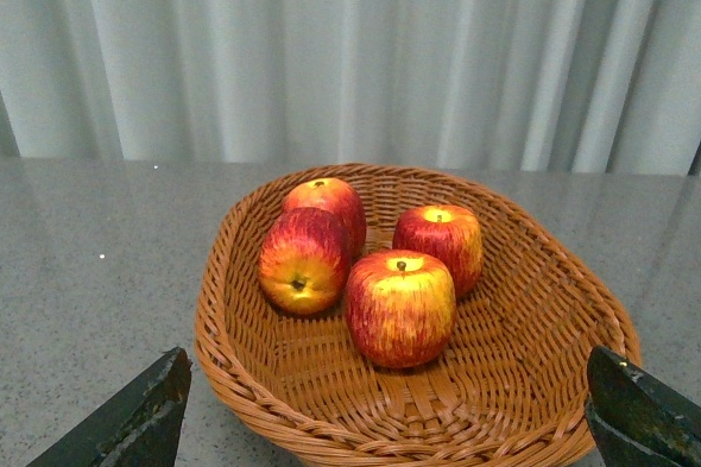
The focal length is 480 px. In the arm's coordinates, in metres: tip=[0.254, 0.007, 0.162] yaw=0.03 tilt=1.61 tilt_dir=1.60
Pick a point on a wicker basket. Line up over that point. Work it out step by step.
Wicker basket: pixel (529, 379)
Spot straight below the gripper: below the image
Error right in the image ≈ 0.110 m
Error up in the image ≈ 0.138 m
Image right, in the arm's axes = (cos(yaw), sin(yaw)) = (cos(0.03), sin(0.03)) = (1.000, 0.030)
Image up, in the arm's axes = (-sin(yaw), cos(yaw)) = (-0.030, 1.000)
Move = error right × image right + error up × image up = 0.110 × (1.000, 0.030) + 0.138 × (-0.030, 1.000) = (0.106, 0.141) m
New position = tip + move = (0.254, 0.007) + (0.106, 0.141) = (0.360, 0.148) m
Length of the move = √(0.106² + 0.141²) = 0.176 m
Lined up before the move (within 0.02 m)? 0.176 ≥ 0.02, so no
